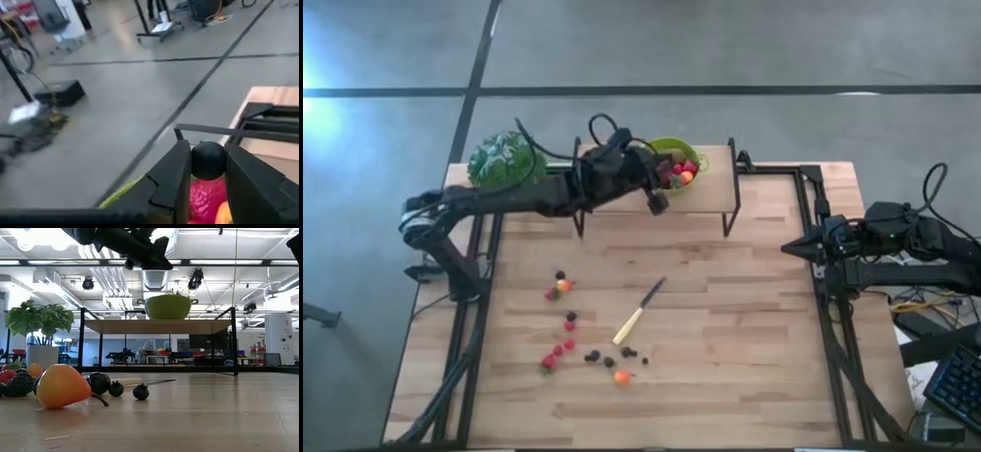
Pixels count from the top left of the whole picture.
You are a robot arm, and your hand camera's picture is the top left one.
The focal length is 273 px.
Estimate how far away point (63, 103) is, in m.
3.122
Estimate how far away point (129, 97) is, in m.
2.961
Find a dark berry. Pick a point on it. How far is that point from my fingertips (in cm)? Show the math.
Where the fingertips would meet: at (207, 153), depth: about 11.0 cm
Dark berry: at (207, 158), depth: about 9.7 cm
Ahead = object depth - fingertip depth = 9.7 - 11.0 = -1.3 cm
Right of the fingertips: about -0.1 cm
Down from the fingertips: about 0.0 cm
Distance = sqrt(ahead^2 + right^2 + down^2) = sqrt((-1.3)^2 + (-0.1)^2 + 0.0^2) = 1.3 cm
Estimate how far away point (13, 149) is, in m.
2.614
